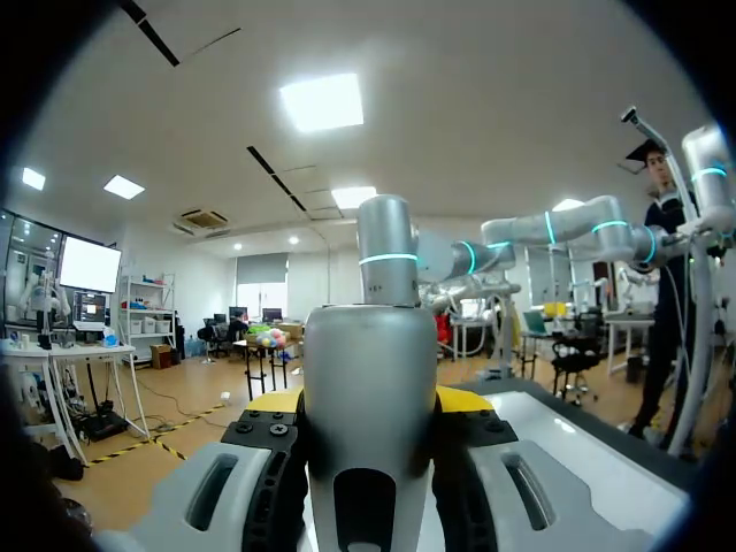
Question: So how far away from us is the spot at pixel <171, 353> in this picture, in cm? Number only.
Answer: 308.6

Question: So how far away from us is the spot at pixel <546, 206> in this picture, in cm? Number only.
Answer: 328.9

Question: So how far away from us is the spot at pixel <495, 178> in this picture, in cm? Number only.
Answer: 269.8

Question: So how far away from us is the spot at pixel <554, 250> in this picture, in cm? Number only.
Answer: 403.8

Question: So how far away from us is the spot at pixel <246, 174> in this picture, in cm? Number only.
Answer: 238.4

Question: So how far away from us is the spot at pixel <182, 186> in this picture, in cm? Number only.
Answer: 221.6

